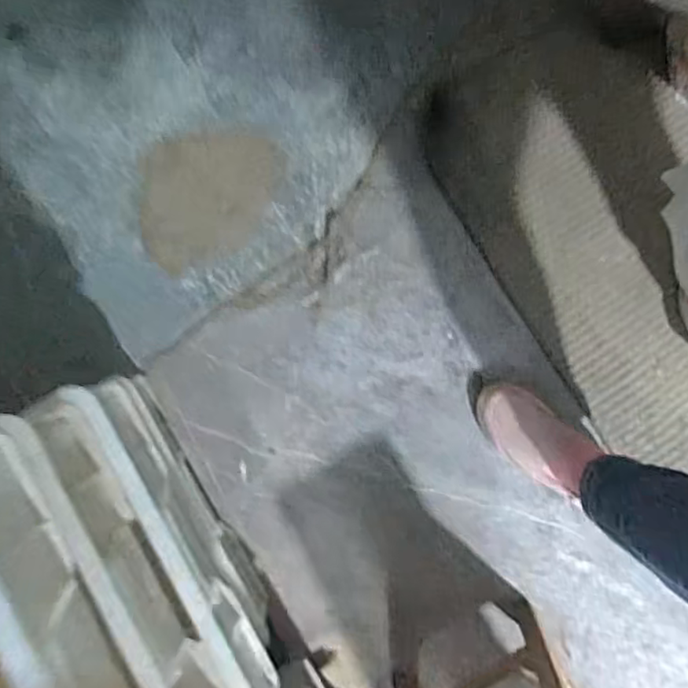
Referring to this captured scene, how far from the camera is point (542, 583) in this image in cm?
101.2

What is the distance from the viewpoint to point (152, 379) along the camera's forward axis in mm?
953

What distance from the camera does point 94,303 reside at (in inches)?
37.12

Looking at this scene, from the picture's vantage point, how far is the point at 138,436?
0.728 m

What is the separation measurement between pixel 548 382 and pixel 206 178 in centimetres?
63.7

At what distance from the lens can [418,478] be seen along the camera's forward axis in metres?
0.993

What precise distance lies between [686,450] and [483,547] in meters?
0.345

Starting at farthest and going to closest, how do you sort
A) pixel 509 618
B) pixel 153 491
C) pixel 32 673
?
pixel 509 618 → pixel 153 491 → pixel 32 673

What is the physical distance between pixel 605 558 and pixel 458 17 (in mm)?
877

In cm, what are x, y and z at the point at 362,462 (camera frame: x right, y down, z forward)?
(3.0, 16.4, 98.7)

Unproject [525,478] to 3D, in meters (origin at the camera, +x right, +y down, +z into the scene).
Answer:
(0.281, 0.187, 0.997)

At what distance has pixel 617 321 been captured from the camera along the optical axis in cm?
98.1

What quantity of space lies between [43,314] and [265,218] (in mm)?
372

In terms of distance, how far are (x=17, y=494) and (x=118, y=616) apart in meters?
0.126

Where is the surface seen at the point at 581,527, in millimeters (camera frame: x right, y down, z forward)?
(362, 258, 1004)

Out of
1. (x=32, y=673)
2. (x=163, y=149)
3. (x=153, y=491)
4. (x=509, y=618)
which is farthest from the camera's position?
(x=509, y=618)

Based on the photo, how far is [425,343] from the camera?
976 mm

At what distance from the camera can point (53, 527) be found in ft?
1.721

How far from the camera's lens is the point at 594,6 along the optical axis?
2.981ft

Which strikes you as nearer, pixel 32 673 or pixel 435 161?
pixel 32 673

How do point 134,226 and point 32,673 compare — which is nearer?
point 32,673

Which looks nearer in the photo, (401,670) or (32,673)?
(32,673)

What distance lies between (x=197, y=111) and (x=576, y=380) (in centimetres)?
75.6
